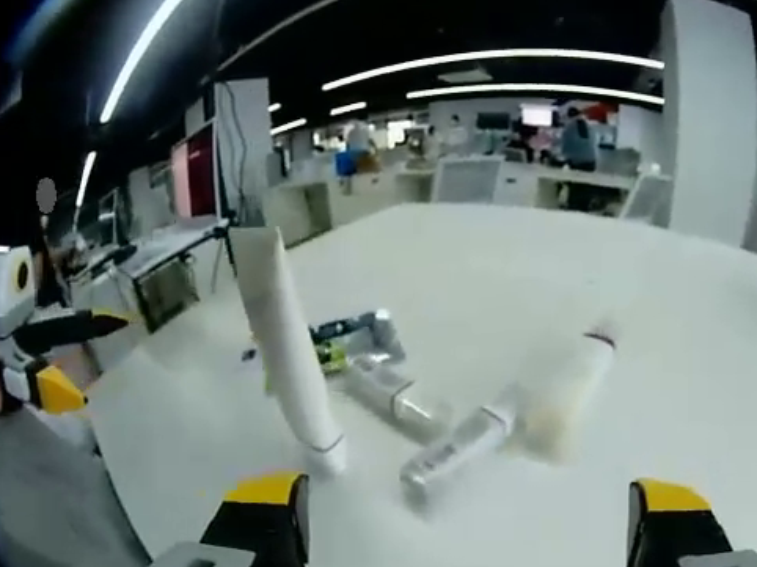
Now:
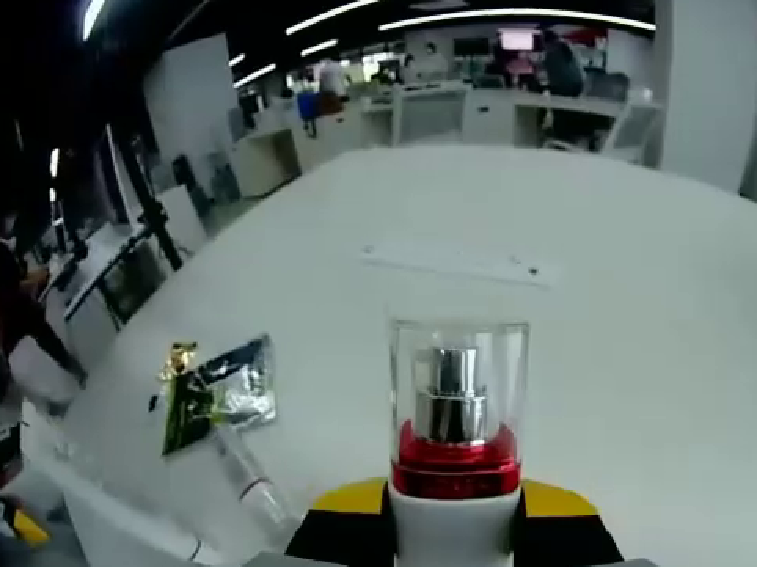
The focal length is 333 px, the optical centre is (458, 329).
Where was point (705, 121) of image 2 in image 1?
[708, 189]
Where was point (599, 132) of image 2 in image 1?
[611, 206]
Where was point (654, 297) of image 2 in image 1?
[673, 302]
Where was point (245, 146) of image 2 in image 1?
[276, 195]
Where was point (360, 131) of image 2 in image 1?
[393, 193]
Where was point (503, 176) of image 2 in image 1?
[546, 229]
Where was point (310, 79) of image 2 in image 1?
[340, 138]
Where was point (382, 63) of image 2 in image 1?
[406, 131]
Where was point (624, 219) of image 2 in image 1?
[644, 259]
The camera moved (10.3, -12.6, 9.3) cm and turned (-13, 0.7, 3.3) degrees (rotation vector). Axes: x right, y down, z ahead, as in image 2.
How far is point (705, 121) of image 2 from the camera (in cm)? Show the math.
Same point in image 1: (708, 189)
Lens distortion: too large to triangulate
Depth by eye ≈ 153.3 cm
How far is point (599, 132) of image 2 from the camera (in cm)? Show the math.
Same point in image 1: (611, 206)
Lens distortion: too large to triangulate
Depth by eye ≈ 239.8 cm
